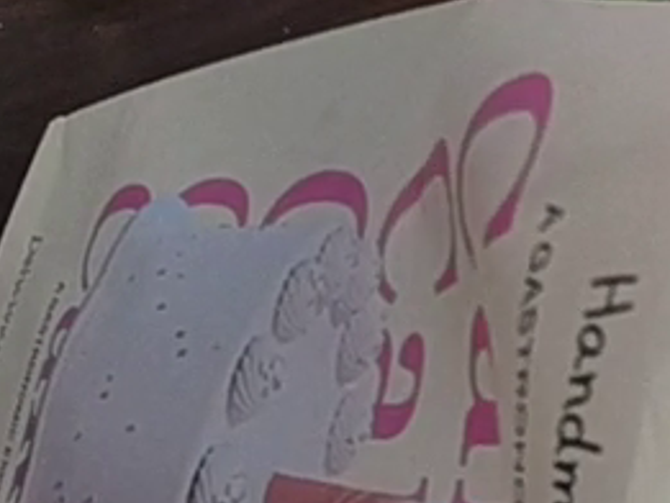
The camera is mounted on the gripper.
### Camera distance of point (548, 188)? Measure in inches. Format: JSON
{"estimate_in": 3.9}

### Give me the range from the camera to point (42, 116). Measure in inches. Format: JSON
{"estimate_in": 15.4}

### Given point (65, 57) and point (532, 168), return the one closer to the camera. Format: JSON
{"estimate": "point (532, 168)"}

### How far into the scene is point (653, 227), counting from the camera? Measure in inches. Format: JSON
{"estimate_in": 3.4}

### Point (599, 196) is how far from the camera? Measure in inches. Format: JSON
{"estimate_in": 3.7}

### Point (548, 229) is how far from the camera? Measure in inches. Format: JSON
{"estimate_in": 3.8}

